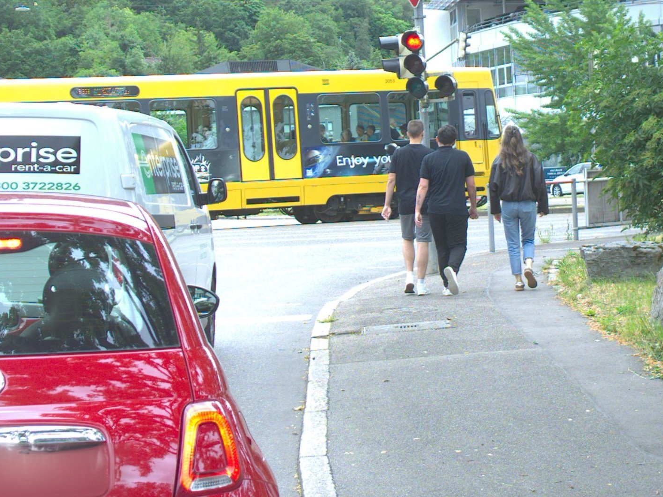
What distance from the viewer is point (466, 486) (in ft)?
24.9

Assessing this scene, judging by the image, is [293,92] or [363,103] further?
[363,103]

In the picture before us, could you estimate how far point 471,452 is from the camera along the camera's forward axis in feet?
27.3

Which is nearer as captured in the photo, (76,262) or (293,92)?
(76,262)

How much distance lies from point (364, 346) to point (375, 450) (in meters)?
4.36

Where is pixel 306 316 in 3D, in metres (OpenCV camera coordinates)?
(-0.26, 0.69, 16.52)

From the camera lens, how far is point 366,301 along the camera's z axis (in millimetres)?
17100

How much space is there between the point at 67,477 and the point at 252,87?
31.7m

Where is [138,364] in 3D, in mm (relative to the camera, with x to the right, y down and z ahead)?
(-507, 303, 4241)

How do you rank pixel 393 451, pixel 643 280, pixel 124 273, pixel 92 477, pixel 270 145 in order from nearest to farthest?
pixel 92 477 < pixel 124 273 < pixel 393 451 < pixel 643 280 < pixel 270 145

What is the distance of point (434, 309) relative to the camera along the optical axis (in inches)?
595

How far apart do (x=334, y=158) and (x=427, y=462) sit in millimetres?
28022

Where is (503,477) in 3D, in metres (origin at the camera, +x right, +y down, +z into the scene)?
(0.82, 1.08, 7.70)

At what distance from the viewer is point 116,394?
4.27 m

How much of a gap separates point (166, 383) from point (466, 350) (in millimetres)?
8004

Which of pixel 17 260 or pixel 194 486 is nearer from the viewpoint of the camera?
pixel 194 486

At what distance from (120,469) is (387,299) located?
13.1 meters

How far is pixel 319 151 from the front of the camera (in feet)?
118

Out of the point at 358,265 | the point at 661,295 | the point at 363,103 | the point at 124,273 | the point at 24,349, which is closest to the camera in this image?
the point at 124,273

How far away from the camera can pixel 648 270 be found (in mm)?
15564

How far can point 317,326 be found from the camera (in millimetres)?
15598

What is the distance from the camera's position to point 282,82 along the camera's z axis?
35.7 meters

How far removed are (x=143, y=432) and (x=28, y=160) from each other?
5.11 meters
